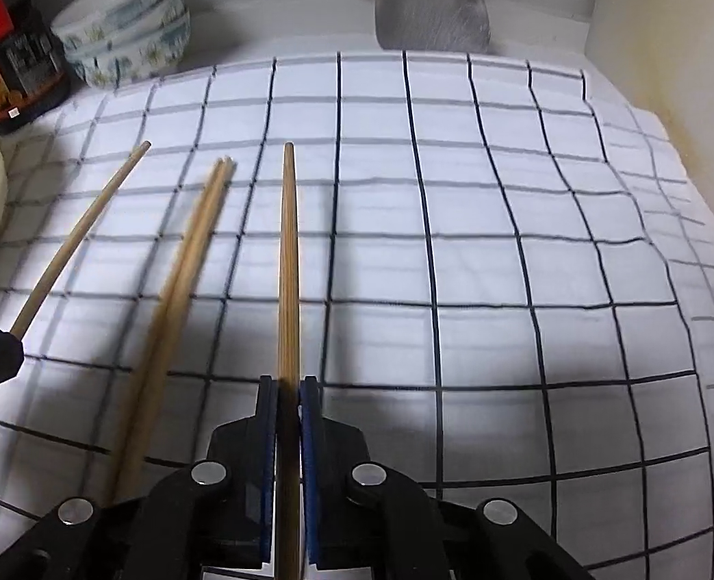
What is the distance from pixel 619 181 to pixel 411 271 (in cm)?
16.8

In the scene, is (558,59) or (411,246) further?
(558,59)

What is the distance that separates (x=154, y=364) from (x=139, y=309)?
0.034 m

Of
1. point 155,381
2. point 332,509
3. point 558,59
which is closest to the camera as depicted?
point 332,509

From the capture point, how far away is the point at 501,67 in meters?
0.265

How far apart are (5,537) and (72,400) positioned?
0.077m

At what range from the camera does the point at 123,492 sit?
0.432 ft

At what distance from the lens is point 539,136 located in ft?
0.831

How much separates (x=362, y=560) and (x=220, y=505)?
0.028 m

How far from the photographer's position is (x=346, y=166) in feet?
0.776

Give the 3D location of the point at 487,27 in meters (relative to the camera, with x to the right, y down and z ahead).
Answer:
(0.115, -0.210, 0.284)

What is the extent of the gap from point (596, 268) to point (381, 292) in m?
0.115

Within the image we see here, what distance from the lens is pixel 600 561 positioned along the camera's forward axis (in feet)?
0.391

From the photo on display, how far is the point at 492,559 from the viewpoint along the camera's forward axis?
0.057m

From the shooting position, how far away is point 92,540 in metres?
0.050

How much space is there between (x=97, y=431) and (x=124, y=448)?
0.056 feet

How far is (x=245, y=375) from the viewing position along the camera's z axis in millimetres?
165

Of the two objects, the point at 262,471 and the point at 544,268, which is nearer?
the point at 262,471

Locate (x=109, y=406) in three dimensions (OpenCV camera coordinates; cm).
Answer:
(-10.4, 5.1, 15.3)

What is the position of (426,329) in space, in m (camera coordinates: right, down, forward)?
(0.030, 0.016, 0.178)

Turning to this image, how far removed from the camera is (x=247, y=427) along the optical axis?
0.289ft

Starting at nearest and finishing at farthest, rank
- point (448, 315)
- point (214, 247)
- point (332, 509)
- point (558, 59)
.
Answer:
point (332, 509)
point (448, 315)
point (214, 247)
point (558, 59)
